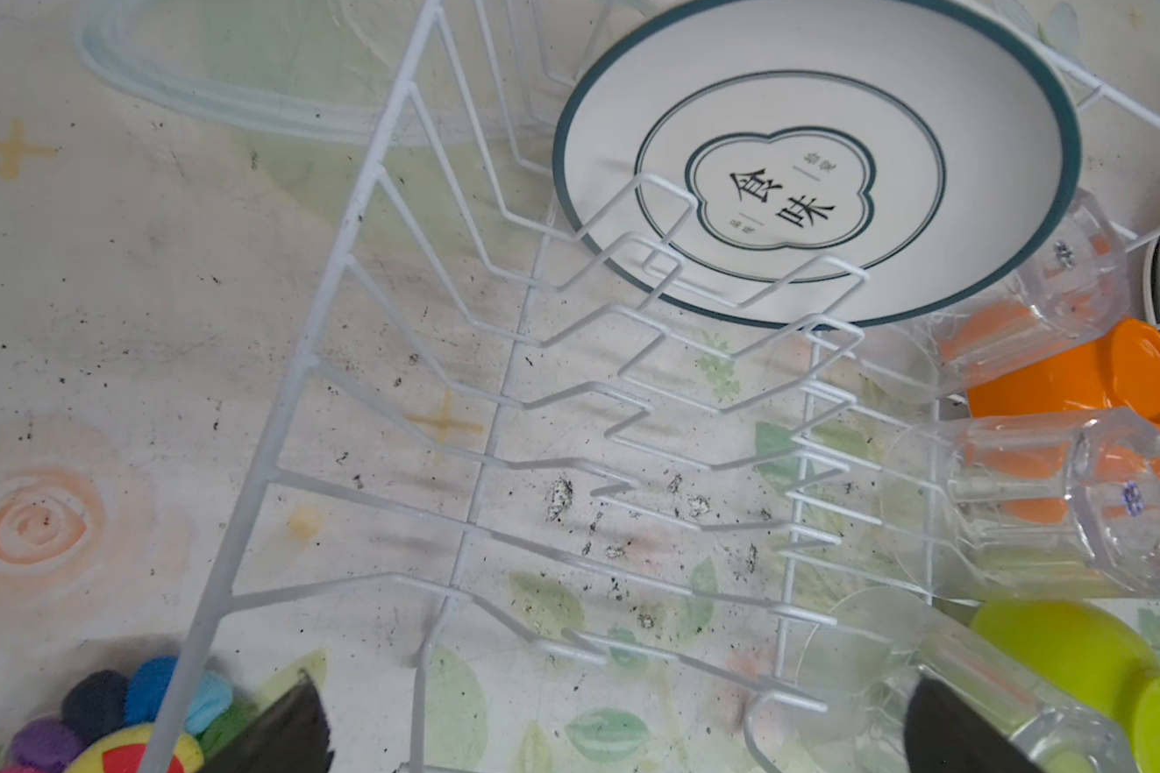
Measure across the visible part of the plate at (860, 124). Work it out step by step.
True size: about 16.7 cm
Opposite edges: (554, 156), (1080, 146)
Size in pixels = sqrt((1080 - 554)^2 + (156 - 146)^2) = 526 px
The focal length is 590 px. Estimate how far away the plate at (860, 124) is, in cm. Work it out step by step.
Distance = focal length * true size / size in pixels = 590 * 16.7 / 526 = 18.7 cm
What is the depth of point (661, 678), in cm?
26.5
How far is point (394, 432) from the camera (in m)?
0.25
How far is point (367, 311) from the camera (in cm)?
25.6
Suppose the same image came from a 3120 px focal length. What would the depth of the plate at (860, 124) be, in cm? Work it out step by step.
Distance = focal length * true size / size in pixels = 3120 * 16.7 / 526 = 99.1 cm
